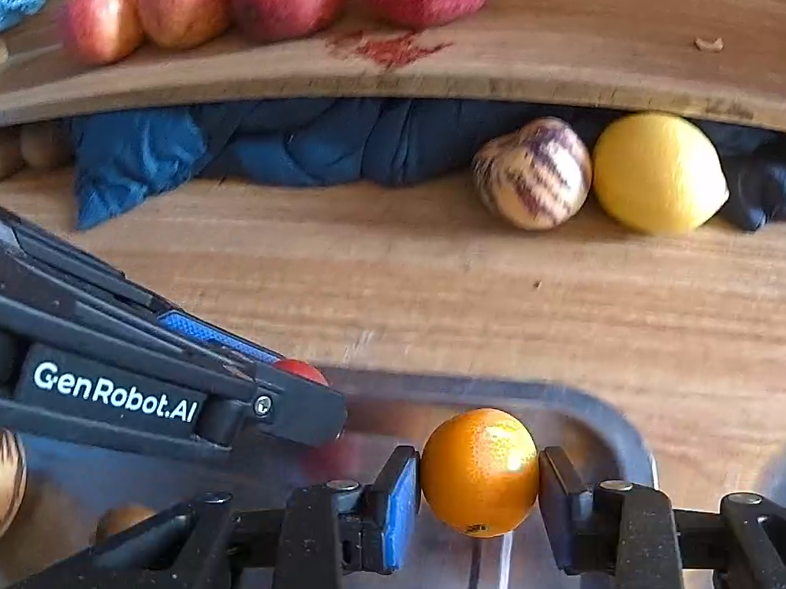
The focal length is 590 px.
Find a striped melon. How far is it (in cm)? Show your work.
Position in the image: (531, 176)
Opposite edges: (483, 201), (587, 154)
Apparent size = √((587 - 483)² + (201 - 154)²) = 114 px
Real size ≈ 4.9 cm
Depth = focal length × real size / apparent size = 590 × 4.9 / 114 = 25.4 cm
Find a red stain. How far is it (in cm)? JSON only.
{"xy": [391, 51], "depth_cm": 26.3}
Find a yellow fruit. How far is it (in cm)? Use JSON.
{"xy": [658, 173], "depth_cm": 23.6}
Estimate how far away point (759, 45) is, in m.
0.27
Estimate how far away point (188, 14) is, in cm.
26.4
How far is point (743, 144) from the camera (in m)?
0.26
